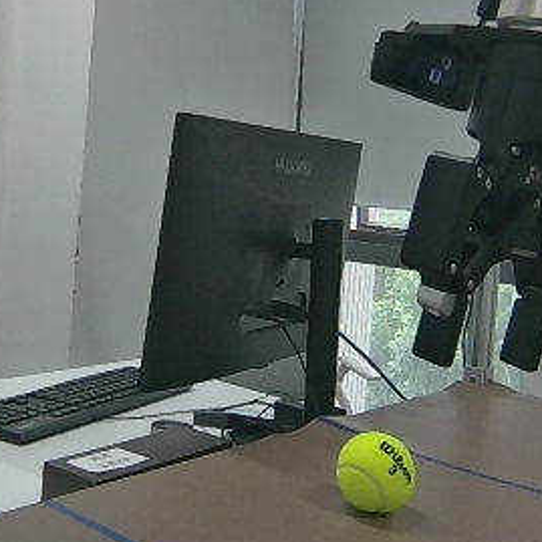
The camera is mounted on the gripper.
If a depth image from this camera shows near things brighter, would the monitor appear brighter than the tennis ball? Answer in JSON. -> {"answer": "no"}
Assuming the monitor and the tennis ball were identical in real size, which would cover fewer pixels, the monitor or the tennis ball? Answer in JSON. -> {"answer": "the monitor"}
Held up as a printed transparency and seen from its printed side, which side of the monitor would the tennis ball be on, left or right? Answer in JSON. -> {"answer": "right"}
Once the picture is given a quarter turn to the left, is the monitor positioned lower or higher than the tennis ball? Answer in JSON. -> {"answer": "lower"}
